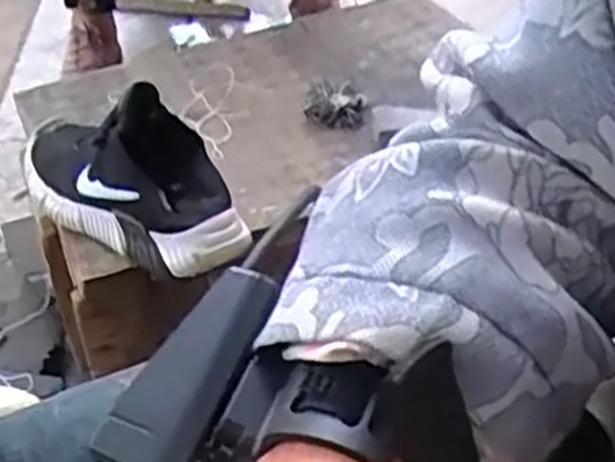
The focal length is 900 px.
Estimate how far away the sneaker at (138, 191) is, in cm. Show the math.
Edge pixels: (129, 86), (220, 267)
Physical size across the view ≈ 16.9 cm
Size in pixels = √((220 − 129)² + (267 − 86)²) = 203 px
Distance from the camera = focal length × physical size ÷ size in pixels = 900 × 16.9 ÷ 203 = 74.9 cm
